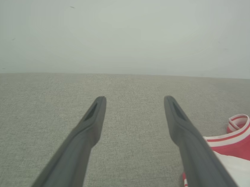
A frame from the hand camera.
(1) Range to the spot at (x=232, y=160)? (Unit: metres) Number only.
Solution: 0.193
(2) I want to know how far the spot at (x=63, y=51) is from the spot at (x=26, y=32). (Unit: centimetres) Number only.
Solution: 12.8
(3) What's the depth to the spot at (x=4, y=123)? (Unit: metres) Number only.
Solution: 0.258
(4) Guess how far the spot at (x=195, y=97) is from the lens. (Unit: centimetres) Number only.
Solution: 35.6
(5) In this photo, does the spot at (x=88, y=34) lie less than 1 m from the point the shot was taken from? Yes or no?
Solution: Yes.
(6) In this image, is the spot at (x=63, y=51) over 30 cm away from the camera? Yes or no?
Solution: Yes.
